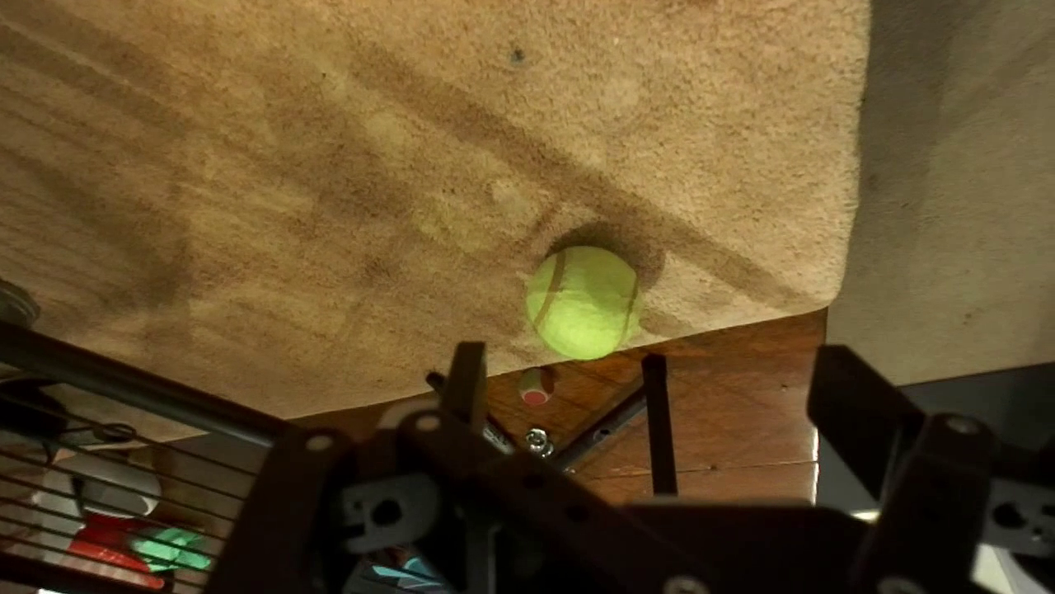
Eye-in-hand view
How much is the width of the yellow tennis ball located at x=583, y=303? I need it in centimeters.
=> 6.0 cm
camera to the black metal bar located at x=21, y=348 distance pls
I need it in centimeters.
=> 22.3 cm
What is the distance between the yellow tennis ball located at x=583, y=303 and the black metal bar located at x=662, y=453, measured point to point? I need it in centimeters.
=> 12.4 cm
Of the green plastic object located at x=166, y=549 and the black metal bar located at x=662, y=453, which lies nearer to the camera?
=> the black metal bar
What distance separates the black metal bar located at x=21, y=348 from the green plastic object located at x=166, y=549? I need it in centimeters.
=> 53.2 cm
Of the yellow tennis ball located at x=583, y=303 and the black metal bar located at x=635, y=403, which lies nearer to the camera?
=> the yellow tennis ball
